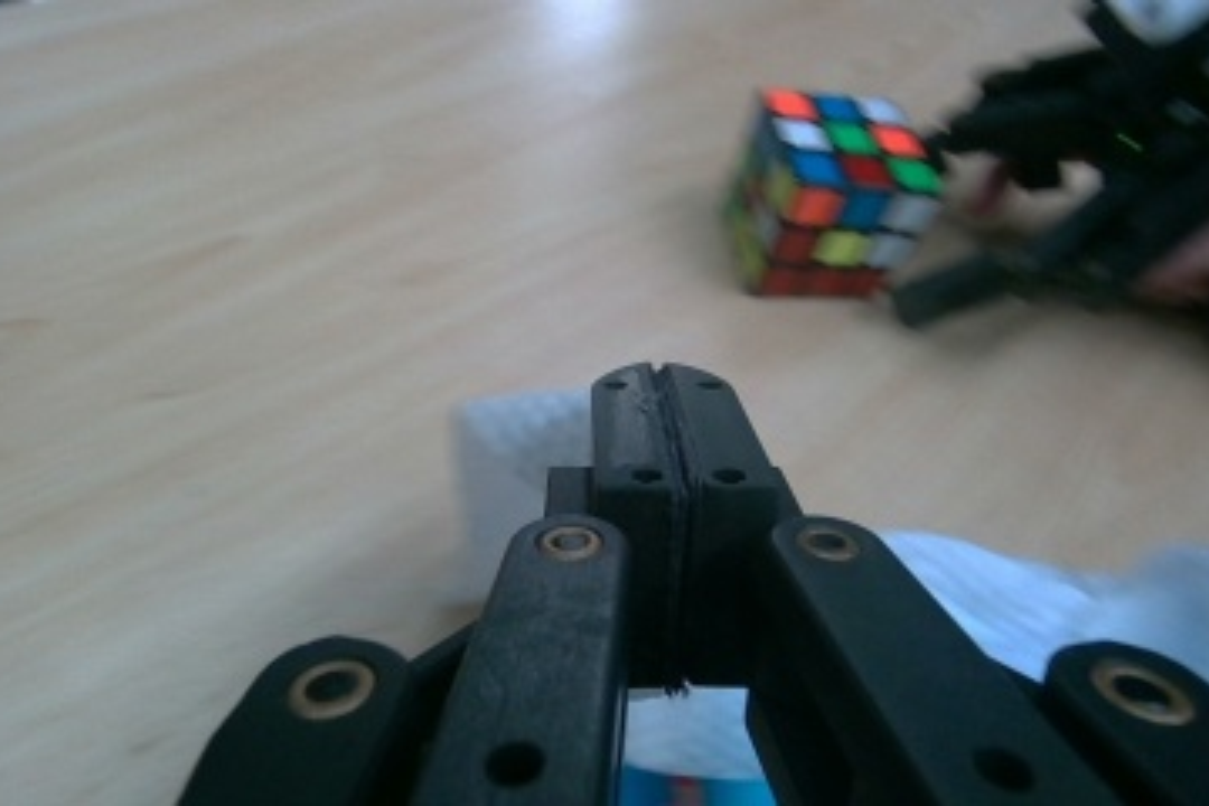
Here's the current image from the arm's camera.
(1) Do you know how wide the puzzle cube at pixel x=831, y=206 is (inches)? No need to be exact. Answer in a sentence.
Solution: A grasp on the puzzle cube at pixel x=831, y=206 requires a jaw opening of about 3 in.
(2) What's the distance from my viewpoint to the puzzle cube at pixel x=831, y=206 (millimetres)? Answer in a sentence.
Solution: The distance from the camera to the puzzle cube at pixel x=831, y=206 is 256 mm.
